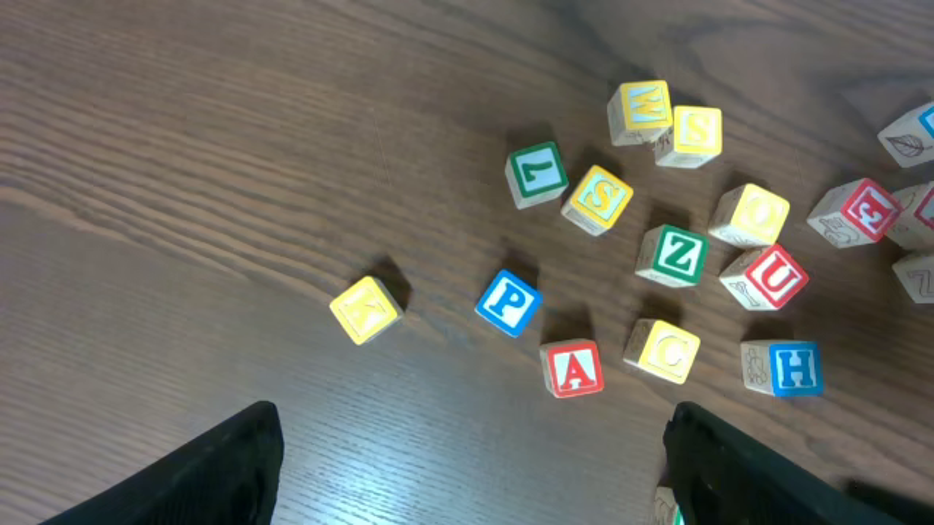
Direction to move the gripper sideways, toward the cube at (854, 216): right.
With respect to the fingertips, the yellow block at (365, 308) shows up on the left side of the frame.
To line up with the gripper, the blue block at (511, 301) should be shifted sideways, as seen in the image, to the left.
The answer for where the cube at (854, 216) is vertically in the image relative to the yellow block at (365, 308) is up.
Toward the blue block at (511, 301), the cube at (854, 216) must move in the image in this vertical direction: down.
